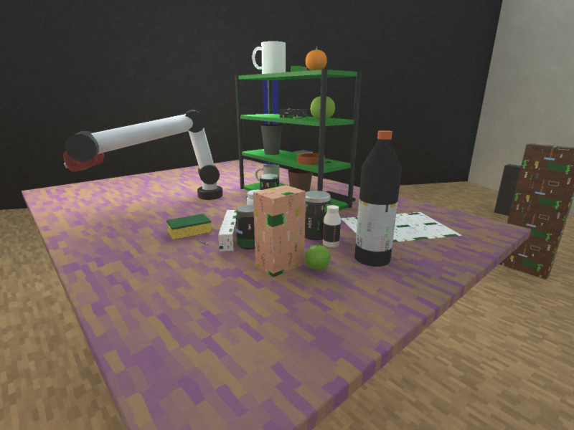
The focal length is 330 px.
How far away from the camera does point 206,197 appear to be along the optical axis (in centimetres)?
128.3

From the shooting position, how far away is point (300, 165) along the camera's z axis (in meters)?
1.125

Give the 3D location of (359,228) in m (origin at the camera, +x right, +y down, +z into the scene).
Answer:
(0.173, 0.032, 0.789)

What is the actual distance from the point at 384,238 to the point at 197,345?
46.3 cm

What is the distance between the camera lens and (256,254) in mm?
777

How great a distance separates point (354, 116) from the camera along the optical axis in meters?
1.096

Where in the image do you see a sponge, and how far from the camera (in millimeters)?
[189,226], 944 millimeters

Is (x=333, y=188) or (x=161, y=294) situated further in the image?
(x=333, y=188)

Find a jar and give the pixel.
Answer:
[316,213]

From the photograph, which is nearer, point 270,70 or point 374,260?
point 374,260

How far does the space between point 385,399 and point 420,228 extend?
81.3 cm

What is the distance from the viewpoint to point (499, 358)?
1596mm

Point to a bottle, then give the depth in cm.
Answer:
(331, 227), 87.2 cm

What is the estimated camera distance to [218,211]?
116.7 centimetres

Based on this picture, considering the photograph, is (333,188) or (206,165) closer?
(206,165)

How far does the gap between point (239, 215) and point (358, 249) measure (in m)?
0.311

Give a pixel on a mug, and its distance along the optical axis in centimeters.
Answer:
[272,57], 121.3 centimeters

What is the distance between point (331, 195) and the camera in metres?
1.324

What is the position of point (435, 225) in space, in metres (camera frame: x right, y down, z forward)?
(0.466, 0.033, 1.043)

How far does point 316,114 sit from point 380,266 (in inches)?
21.48

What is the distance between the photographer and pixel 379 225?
2.479 ft
